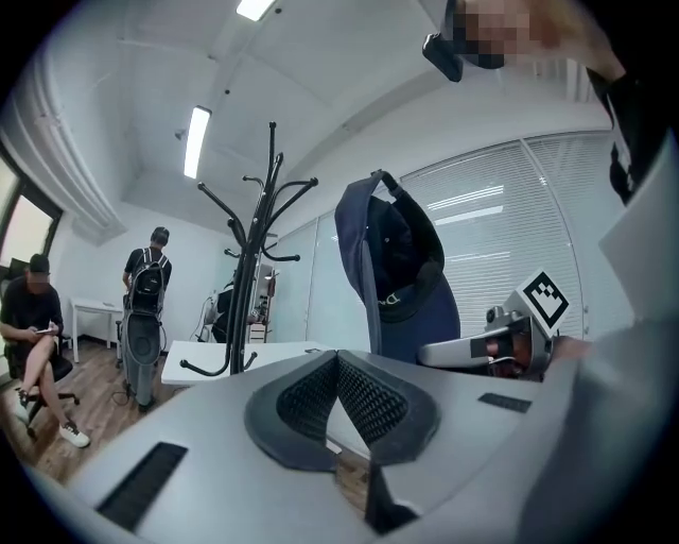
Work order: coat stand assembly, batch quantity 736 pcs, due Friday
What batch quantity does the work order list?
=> 736 pcs
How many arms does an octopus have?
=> An octopus has eight arms.
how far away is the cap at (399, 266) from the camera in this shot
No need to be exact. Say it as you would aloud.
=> twenty-two centimetres
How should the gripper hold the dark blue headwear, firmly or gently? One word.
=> Gently
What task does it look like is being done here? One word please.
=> Hanging
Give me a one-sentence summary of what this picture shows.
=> A wrist-camera view of gripper jaws in a white office, with a dark blue item and a black branching stand ahead, another gripper with a square marker on the right, and people in the background.
